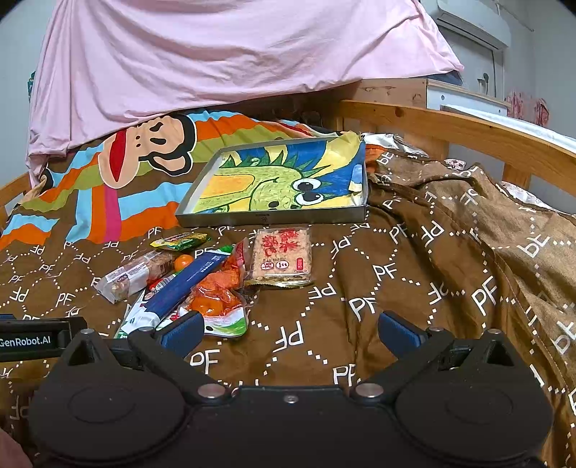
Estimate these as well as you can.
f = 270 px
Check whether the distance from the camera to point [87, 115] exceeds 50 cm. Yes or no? yes
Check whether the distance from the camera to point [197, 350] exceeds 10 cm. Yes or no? yes
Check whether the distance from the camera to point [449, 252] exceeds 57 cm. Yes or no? no
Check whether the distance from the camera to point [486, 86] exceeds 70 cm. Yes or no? yes
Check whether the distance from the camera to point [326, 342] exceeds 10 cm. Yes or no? yes
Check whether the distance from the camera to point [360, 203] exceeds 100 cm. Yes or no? no
